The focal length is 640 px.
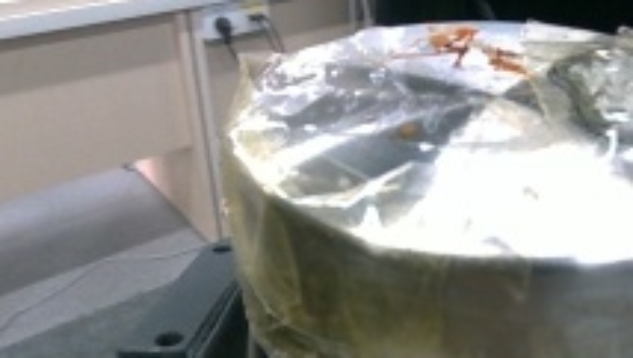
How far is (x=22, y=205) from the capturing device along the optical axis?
2.146 m

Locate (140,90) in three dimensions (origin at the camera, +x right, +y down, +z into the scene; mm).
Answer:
(-405, -205, 1616)

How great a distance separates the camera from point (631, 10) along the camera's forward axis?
1.130m

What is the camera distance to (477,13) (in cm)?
132.6

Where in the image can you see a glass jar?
(498, 300)

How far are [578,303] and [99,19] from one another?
1.550 m

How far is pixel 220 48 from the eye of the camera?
1.659 meters

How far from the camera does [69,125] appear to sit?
157.2 cm

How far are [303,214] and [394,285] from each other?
0.010 m

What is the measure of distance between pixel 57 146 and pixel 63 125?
0.051 m

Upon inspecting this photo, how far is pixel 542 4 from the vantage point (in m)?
1.277

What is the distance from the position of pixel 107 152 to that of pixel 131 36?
11.22 inches

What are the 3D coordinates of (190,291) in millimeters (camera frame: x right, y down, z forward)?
(-16, 15, 86)

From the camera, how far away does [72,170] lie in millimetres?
1618

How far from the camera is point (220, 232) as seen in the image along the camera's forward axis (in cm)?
188.2
